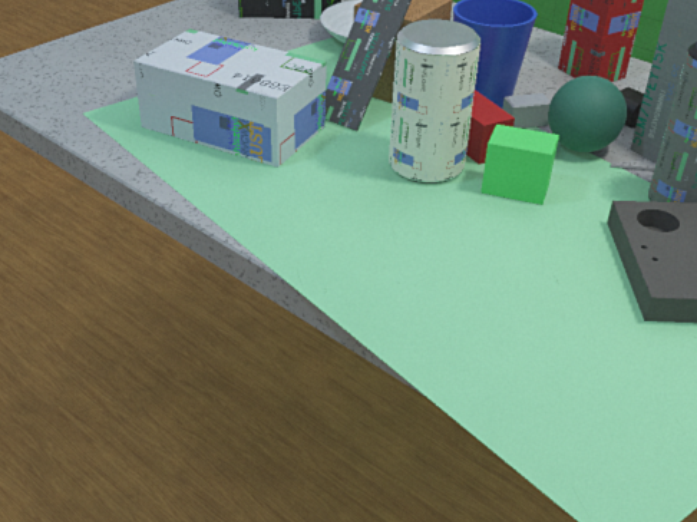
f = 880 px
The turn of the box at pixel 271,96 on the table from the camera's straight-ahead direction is 64 deg.
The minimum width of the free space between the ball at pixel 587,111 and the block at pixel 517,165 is 4 cm.
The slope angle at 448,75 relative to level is 90 deg.
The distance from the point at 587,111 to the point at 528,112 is 8 cm.
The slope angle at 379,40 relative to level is 52 deg.
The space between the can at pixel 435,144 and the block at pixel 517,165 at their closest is 2 cm.
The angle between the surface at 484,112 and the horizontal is 0 deg.
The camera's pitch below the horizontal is 36 deg.
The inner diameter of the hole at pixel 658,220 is 3 cm.
